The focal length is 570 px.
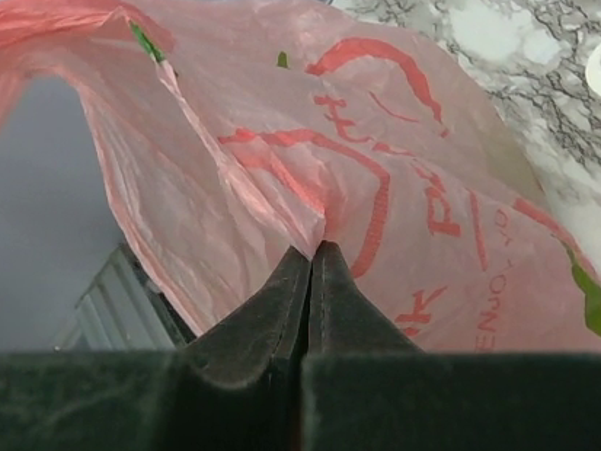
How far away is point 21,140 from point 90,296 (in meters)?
0.20

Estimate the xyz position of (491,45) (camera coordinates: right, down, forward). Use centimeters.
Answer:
(14.7, -13.8, 42.2)

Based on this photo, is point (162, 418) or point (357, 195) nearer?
point (162, 418)

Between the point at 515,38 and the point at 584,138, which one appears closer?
the point at 584,138

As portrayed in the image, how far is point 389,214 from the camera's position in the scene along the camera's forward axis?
0.16 meters

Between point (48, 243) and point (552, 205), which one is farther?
point (48, 243)

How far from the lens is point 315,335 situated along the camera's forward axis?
0.09 metres

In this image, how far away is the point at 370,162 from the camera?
0.527 ft

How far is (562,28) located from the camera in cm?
38.6

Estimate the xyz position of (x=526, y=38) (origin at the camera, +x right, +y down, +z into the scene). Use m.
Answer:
(0.167, -0.138, 0.403)

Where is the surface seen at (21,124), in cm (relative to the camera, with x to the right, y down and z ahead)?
(-26.3, -9.6, 54.9)

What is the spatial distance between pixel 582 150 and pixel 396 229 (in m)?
0.25

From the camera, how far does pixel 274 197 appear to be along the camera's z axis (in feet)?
0.48

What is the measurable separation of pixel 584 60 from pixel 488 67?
71 mm

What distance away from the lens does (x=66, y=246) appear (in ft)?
2.10

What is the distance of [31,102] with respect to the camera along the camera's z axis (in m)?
0.54

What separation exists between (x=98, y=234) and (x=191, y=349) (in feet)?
1.98

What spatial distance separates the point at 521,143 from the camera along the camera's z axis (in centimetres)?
37.8

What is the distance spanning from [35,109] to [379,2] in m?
0.34

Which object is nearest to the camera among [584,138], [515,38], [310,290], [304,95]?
[310,290]

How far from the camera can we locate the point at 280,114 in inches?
6.68

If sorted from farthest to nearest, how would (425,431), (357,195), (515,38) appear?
1. (515,38)
2. (357,195)
3. (425,431)
